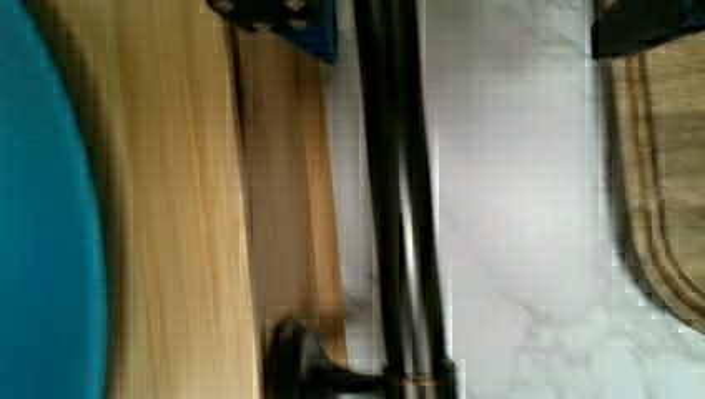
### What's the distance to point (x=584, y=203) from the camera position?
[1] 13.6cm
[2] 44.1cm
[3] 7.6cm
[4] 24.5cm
[4]

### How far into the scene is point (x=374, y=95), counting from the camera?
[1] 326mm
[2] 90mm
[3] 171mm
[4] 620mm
[3]

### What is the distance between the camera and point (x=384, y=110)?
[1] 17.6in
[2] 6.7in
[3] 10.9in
[2]

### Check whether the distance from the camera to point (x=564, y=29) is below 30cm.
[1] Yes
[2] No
[1]

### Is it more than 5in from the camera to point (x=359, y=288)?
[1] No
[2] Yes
[2]

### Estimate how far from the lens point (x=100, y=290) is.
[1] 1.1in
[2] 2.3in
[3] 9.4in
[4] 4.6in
[4]

